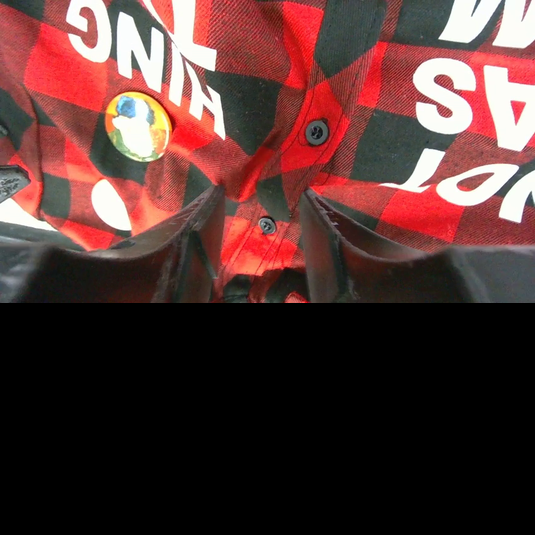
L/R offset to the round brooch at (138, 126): 3 in to the left
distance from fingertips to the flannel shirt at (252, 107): 2 in
